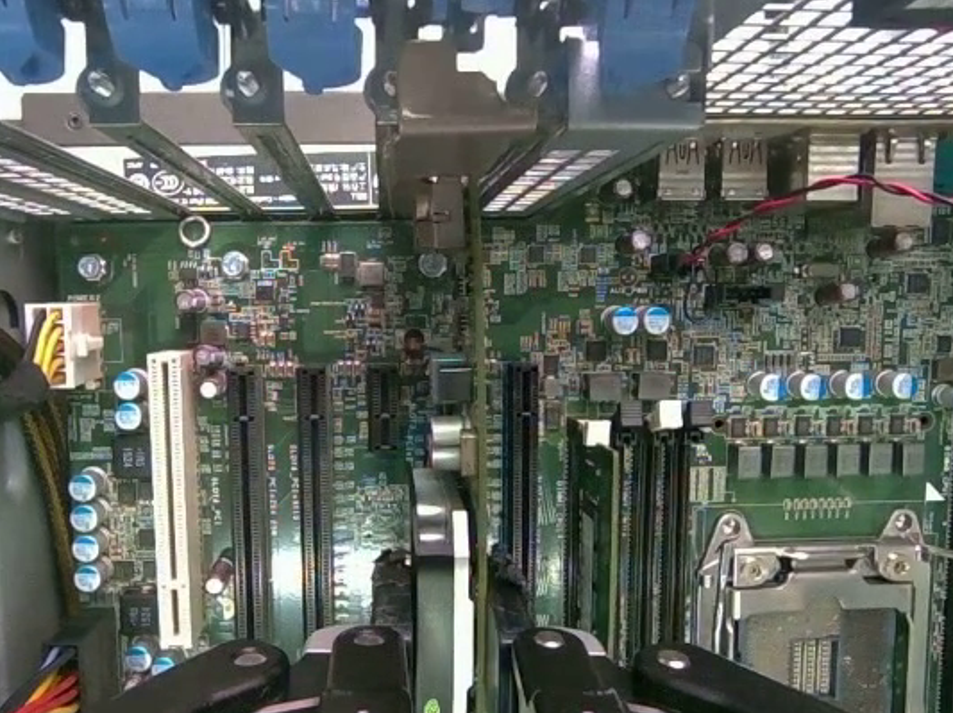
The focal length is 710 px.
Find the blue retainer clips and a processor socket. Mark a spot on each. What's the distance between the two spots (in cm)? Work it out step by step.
Blue retainer clips: at (286, 11), depth: about 8.6 cm
Processor socket: at (816, 619), depth: about 22.0 cm
Offset across the image: about 18.9 cm
Depth offset = 22.0 - 8.6 = 13.4 cm
Straight-line distance = sqrt(offset across the image^2 + depth offset^2) = sqrt(18.9^2 + 13.4^2) = 23.2 cm
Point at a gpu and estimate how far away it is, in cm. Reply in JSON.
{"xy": [446, 572], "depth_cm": 13.7}
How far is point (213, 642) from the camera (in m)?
0.215
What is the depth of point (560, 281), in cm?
21.1
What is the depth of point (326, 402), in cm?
21.1
